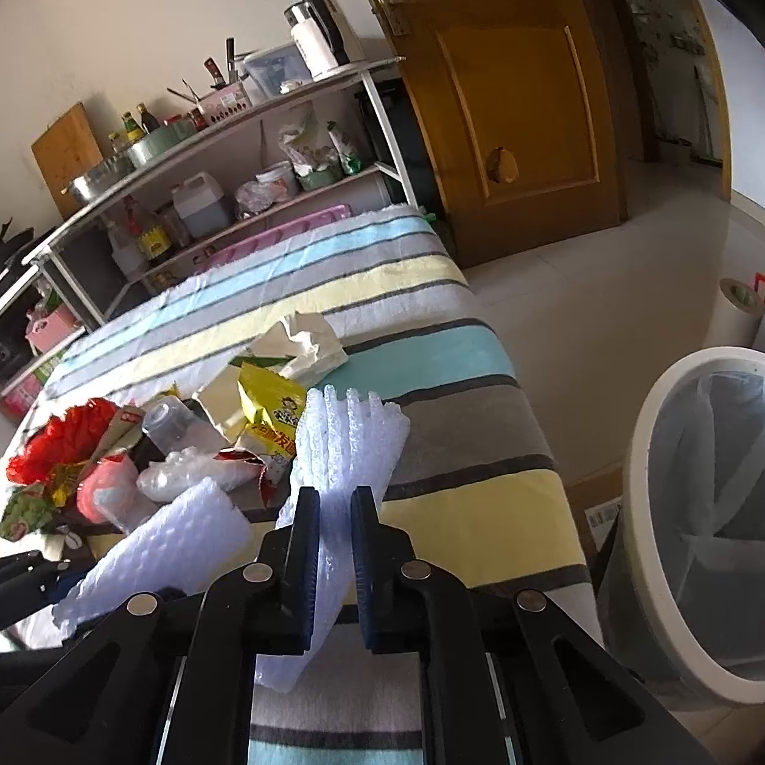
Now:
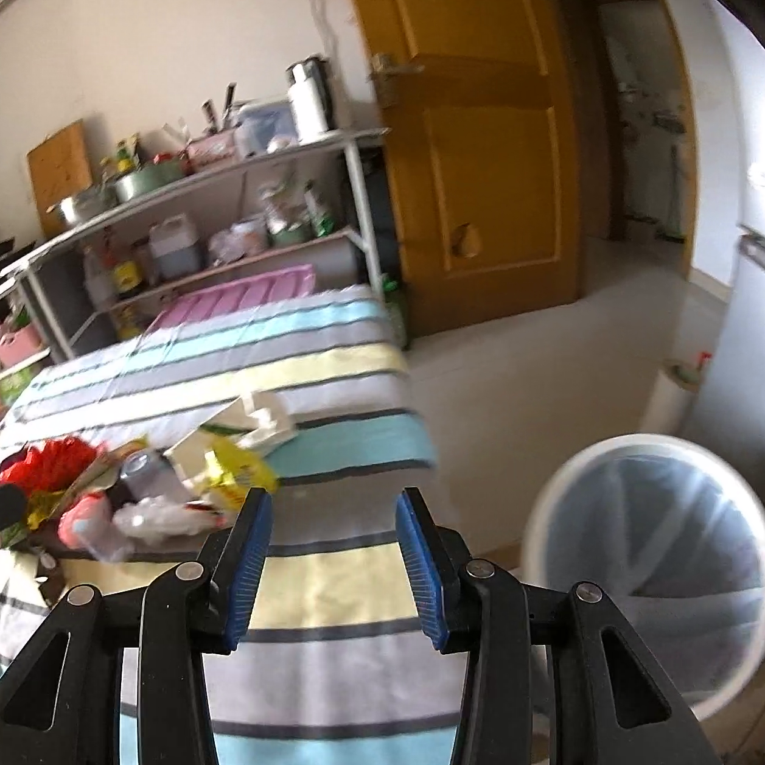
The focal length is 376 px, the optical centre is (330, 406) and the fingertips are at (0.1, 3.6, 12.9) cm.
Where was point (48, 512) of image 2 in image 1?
[73, 486]
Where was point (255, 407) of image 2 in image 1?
[295, 330]
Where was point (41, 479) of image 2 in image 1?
[64, 451]
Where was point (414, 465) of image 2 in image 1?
[493, 382]
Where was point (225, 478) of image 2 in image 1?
[262, 415]
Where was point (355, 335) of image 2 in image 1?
[403, 249]
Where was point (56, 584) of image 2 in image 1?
[83, 566]
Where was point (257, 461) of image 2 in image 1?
[301, 392]
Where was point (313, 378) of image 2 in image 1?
[361, 297]
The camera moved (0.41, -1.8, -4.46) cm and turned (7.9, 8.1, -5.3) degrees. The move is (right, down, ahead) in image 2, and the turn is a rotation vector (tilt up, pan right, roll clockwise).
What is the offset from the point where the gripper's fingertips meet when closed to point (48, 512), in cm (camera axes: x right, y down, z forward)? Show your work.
In image 1: (73, 486)
Lens distortion: too large to triangulate
Depth ~ 23.3 cm
Right of the camera ~ -22.8 cm
Down from the camera ~ 8.6 cm
Offset = (right, down, depth) - fingertips = (-22.8, 8.6, 23.3) - (0.1, 3.6, 12.9) = (-22.9, 5.0, 10.4) cm
Is that point where the fingertips would close? no
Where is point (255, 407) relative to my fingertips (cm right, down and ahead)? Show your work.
In image 1: (295, 330)
Lens distortion: small
Without the rotation = (295, 330) rotated by (-7.9, -8.1, 5.3) degrees = (246, 376)
Disparity in y = 376 - 407 = -31 px
Pixels from centre = 376 - 406 = -30 px
Depth = (focal length * move down - pixels from centre * move ahead) / disparity = (376 * (-1.8) - (-30) * (-4.46)) / (-31) = (-676.8 - 133.8) / (-31) = -810.6 / (-31) = 26.1 cm
Right of the camera = (x - centre x) * depth / focal length = (255 - 330) * 26.1 / 376 = -5.2 cm
Down from the camera = (y - centre y) * depth / focal length = (407 - 406) * 26.1 / 376 = 0.1 cm
Offset = (right, down, depth) - fingertips = (-5.2, 0.1, 26.1) - (0.1, 3.6, 12.9) = (-5.3, -3.5, 13.2) cm
Is that point where the fingertips would close? no
